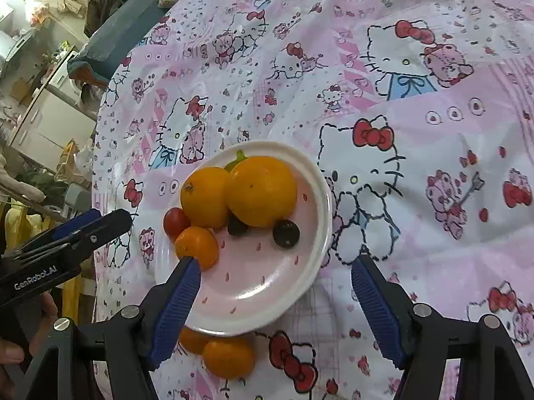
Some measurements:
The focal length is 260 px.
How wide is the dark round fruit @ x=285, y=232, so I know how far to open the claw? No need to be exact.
2cm.
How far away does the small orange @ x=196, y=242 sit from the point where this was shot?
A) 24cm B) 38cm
A
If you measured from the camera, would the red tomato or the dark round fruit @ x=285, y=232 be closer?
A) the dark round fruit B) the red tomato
A
